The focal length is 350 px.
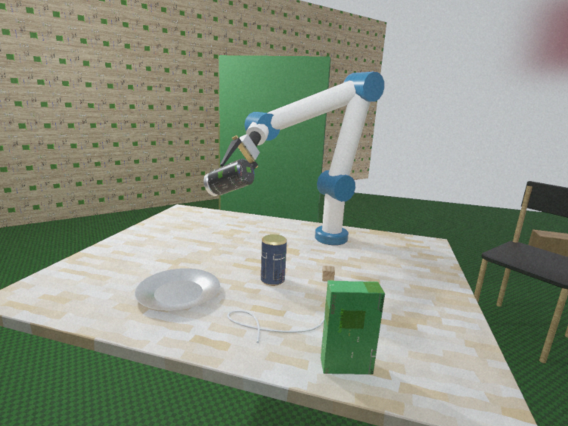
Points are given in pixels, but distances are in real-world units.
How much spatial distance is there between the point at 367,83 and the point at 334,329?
775 mm

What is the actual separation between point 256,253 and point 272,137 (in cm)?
39.3

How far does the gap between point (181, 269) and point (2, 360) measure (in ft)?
4.652

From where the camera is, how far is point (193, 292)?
0.854 meters

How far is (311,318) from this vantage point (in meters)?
0.783

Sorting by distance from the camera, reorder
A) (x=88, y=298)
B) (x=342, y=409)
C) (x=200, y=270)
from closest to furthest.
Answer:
(x=342, y=409) < (x=88, y=298) < (x=200, y=270)

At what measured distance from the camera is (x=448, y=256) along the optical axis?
1148 millimetres

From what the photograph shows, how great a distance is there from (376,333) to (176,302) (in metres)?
0.458

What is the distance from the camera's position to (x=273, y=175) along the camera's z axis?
2.121 m

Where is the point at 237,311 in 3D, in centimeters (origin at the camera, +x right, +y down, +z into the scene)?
(-10.5, 22.2, 78.9)

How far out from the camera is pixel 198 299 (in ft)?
2.686

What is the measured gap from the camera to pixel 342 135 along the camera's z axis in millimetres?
1127

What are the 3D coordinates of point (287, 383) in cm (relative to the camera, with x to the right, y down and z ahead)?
(0.5, 29.1, 60.0)

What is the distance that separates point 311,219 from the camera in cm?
213.7

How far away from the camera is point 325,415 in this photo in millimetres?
1467

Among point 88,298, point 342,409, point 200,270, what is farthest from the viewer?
point 200,270

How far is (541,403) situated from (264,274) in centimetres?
154.9

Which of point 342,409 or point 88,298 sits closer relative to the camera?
point 342,409

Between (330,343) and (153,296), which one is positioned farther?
(153,296)

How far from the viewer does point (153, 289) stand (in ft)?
2.803

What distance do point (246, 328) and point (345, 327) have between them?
237mm

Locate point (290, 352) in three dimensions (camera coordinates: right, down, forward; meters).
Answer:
(0.011, 0.268, 0.672)

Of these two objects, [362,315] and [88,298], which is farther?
[88,298]
